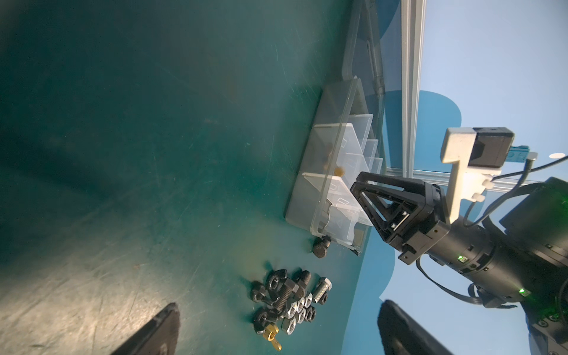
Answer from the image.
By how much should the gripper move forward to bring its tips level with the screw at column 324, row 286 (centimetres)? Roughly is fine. The gripper's remaining advance to be level with the screw at column 324, row 286 is 20 cm.
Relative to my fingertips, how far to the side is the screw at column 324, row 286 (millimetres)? The lateral move that lines the hand up with the screw at column 324, row 286 is 86 mm right.
